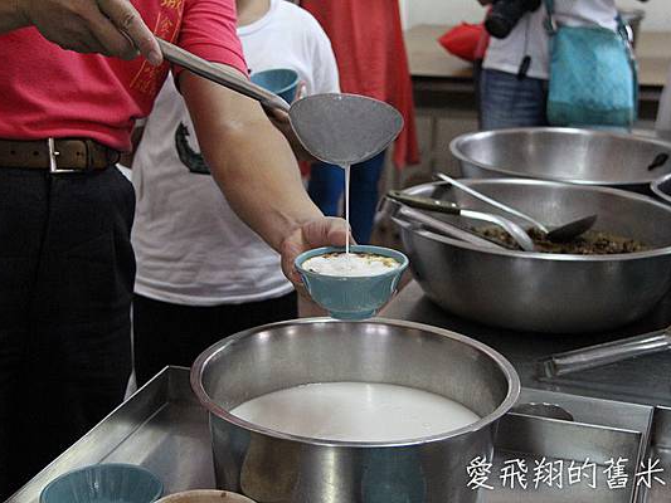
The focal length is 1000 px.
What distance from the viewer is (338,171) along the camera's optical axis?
2.82 metres

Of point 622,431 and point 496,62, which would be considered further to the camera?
point 496,62

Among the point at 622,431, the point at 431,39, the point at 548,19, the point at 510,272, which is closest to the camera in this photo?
the point at 622,431

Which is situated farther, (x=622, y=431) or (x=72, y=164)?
(x=72, y=164)

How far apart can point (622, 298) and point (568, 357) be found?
0.40 ft

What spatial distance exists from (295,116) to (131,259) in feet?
1.44

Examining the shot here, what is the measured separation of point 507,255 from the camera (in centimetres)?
126

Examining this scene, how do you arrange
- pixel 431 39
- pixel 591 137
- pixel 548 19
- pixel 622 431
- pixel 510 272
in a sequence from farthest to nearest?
pixel 431 39, pixel 548 19, pixel 591 137, pixel 510 272, pixel 622 431

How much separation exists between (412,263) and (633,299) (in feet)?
0.99

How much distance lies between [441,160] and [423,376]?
3.58 metres

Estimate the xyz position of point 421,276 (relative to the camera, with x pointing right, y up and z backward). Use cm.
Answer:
(12, -3, -139)

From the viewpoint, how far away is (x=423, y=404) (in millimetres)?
1067

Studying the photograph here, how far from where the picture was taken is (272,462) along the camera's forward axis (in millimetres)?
844

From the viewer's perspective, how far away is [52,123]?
127cm

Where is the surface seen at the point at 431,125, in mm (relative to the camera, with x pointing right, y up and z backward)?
(439, 580, -4570)

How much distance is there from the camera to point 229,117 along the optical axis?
1368mm

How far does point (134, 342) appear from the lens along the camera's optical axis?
6.74 ft

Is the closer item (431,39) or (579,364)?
(579,364)

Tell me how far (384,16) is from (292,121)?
2189 millimetres

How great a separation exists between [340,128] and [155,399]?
372 millimetres

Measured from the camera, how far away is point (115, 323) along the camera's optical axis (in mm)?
1436

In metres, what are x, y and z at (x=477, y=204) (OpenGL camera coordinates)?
(0.23, 0.08, -1.61)

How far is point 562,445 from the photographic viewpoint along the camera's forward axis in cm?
108
